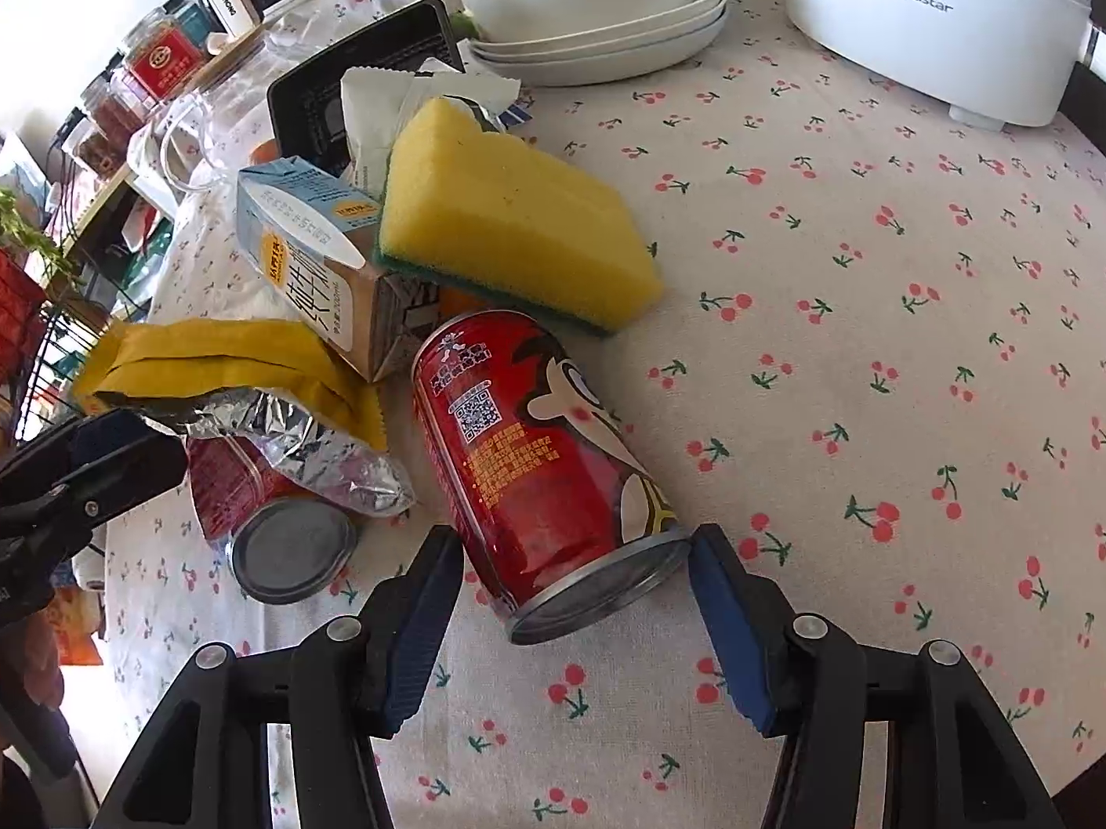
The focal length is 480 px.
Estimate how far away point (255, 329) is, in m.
0.138
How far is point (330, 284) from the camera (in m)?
0.148
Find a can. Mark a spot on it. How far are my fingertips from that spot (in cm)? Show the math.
Where the fingertips would meet: pixel (581, 544), depth ≈ 12.9 cm
Can: pixel (567, 530), depth ≈ 10.3 cm
Ahead = object depth - fingertip depth = 10.3 - 12.9 = -2.6 cm
Right of the fingertips ≈ -0.3 cm
Down from the fingertips ≈ -1.0 cm
Distance = sqrt(ahead^2 + right^2 + down^2) = sqrt((-2.6)^2 + (-0.3)^2 + (-1.0)^2) = 2.8 cm
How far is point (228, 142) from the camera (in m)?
0.363
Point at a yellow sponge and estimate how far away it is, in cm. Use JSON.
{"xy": [480, 208], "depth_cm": 12.1}
